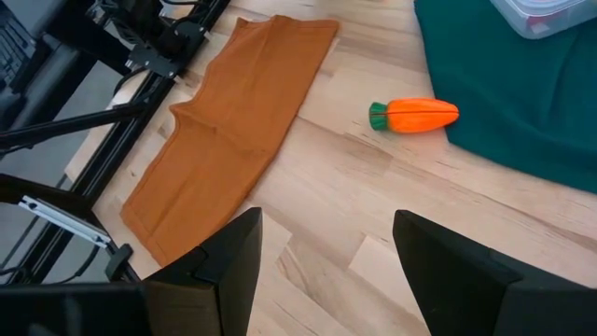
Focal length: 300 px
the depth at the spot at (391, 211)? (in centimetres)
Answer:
32.9
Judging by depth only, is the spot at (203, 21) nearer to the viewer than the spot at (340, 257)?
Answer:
No
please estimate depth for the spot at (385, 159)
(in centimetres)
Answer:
35.3
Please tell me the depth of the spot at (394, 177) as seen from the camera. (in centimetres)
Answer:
34.0
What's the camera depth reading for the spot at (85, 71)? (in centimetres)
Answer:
82.5
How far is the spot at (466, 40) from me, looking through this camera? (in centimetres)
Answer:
34.6
